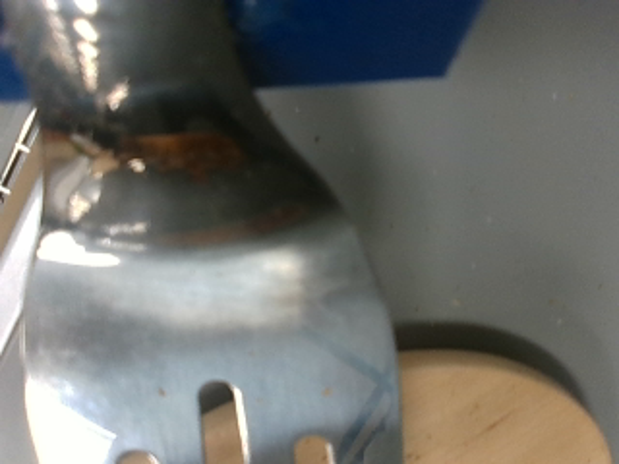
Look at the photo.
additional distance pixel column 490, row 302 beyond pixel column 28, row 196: 0.9 inches
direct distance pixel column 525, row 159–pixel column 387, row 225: 1.4 inches
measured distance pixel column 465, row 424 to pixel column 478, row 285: 1.3 inches
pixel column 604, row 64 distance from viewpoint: 5.4 inches
